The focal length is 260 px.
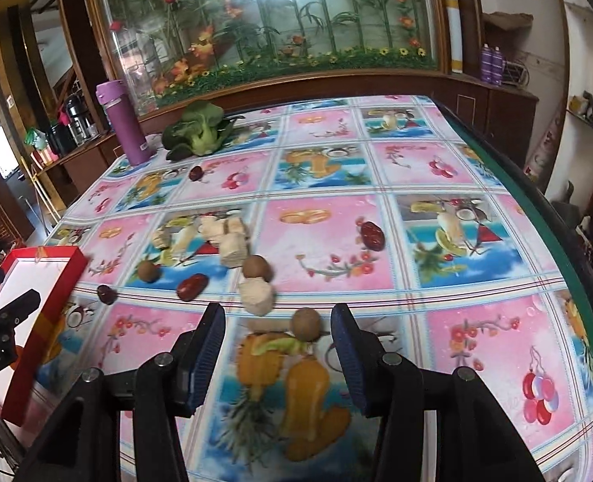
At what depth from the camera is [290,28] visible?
38.43 inches

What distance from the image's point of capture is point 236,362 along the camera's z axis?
0.17 m

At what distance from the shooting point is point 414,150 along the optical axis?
0.35 metres

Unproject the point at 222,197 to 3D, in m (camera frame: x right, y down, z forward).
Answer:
(-0.095, -0.056, 0.326)

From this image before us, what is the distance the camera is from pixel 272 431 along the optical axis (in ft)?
0.42

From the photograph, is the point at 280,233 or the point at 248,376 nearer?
the point at 248,376

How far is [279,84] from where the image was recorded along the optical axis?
3.577 feet

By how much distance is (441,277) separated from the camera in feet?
0.63

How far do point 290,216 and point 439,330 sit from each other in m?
0.18

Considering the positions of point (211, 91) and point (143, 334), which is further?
point (211, 91)

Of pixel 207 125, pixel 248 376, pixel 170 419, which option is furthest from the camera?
pixel 207 125

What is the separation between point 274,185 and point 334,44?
45.77 inches

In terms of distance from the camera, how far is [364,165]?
33.7 centimetres

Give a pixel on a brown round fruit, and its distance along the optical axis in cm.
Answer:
[306, 324], 16.9 cm

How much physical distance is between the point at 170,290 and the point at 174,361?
0.17 m

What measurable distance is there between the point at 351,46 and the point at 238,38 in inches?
22.11

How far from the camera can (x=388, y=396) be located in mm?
64

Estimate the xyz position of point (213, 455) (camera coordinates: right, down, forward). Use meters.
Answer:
(-0.049, 0.135, 0.117)

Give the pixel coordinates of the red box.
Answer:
(43, 315)
